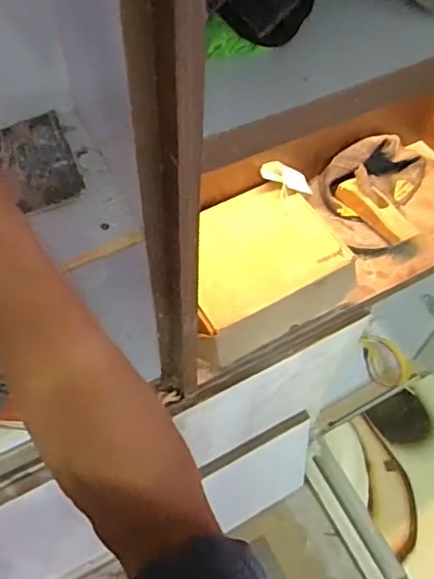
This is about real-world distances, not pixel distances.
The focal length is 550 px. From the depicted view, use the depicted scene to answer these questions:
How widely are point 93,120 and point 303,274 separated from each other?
0.408m

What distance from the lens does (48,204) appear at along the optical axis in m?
0.542

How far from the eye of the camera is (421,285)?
1329 millimetres

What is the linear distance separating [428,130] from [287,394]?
0.571 m

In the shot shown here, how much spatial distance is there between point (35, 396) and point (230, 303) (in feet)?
1.814

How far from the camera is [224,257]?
86.7 cm

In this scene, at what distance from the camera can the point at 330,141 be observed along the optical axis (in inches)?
38.10

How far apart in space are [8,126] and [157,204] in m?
0.231

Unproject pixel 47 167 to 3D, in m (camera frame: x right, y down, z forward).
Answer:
(-0.179, -0.129, 0.564)

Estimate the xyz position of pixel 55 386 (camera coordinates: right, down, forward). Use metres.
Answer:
(-0.084, 0.049, 0.288)

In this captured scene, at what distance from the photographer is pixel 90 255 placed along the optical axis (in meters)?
0.530

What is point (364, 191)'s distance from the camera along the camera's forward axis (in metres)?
0.975

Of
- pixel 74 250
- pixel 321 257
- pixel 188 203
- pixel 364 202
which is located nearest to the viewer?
pixel 188 203

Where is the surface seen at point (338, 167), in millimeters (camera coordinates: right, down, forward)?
(223, -226, 992)

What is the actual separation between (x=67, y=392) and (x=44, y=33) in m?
0.423

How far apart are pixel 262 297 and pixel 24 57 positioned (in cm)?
47.1

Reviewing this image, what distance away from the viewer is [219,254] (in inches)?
34.25

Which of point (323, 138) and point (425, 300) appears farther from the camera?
point (425, 300)

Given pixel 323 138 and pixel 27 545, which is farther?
pixel 27 545

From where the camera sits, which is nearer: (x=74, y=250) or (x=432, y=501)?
(x=74, y=250)

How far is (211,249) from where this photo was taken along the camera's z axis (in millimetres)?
872

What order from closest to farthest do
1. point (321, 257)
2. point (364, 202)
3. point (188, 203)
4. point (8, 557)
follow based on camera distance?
point (188, 203) → point (321, 257) → point (364, 202) → point (8, 557)

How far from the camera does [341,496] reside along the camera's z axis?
1.442 m
